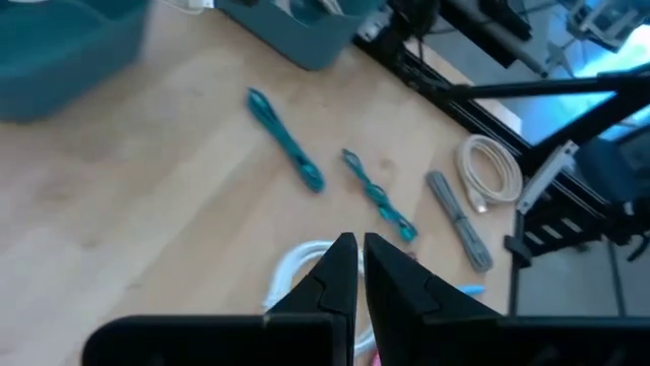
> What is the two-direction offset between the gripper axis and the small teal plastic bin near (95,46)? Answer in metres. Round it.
0.24 metres left; 0.08 metres up
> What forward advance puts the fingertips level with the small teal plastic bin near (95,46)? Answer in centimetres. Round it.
25 centimetres
